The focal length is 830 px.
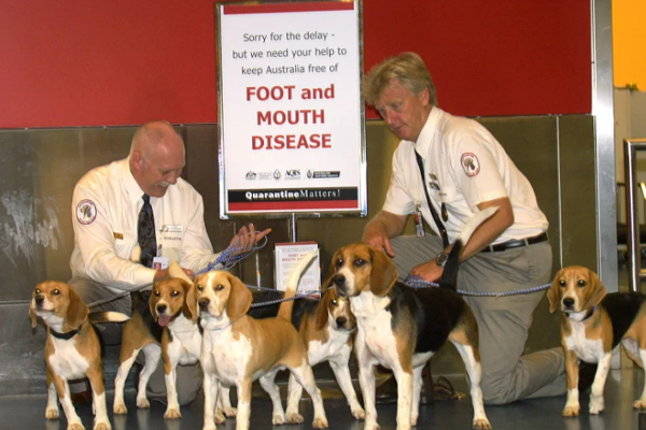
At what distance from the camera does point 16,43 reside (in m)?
5.61

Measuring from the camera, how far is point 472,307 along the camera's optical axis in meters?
4.76

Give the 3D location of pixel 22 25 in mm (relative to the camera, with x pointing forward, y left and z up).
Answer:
(5613, 2030, 1282)

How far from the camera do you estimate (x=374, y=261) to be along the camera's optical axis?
366 centimetres

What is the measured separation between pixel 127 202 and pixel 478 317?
2.21 metres

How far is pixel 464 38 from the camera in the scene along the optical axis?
570cm

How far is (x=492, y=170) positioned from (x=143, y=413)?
2.36 meters

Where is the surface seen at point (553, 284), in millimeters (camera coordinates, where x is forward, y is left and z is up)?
(4348, -1207, -363)

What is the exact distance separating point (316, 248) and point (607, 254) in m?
2.04

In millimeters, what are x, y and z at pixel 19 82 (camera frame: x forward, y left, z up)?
(5629, 2050, 899)

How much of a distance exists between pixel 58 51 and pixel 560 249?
3712mm

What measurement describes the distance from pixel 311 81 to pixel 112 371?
2.39 metres

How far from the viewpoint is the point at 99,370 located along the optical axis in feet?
13.9

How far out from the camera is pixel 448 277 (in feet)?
13.7

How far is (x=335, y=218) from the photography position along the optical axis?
5.72 meters

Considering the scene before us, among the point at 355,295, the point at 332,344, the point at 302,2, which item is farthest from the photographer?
the point at 302,2

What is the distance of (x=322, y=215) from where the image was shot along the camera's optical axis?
561 cm

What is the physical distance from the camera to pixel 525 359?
4703 millimetres

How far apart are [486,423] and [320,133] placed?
2.31m

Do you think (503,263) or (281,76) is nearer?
(503,263)

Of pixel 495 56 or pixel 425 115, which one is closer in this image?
pixel 425 115

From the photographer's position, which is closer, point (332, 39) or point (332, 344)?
point (332, 344)

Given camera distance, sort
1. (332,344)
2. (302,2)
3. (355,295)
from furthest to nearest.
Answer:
(302,2), (332,344), (355,295)
